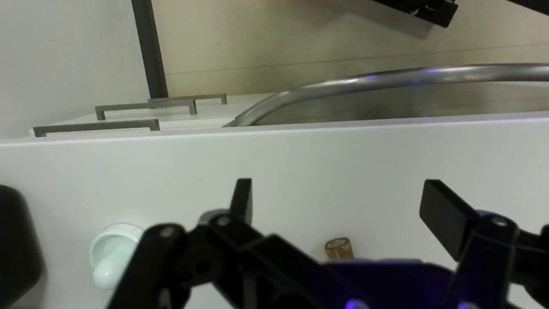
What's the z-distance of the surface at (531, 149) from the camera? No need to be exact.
35 centimeters
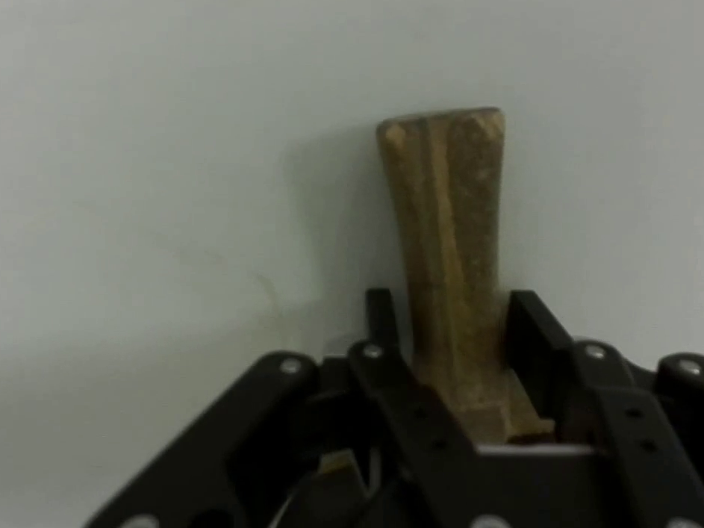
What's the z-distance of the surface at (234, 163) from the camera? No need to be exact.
16 centimeters
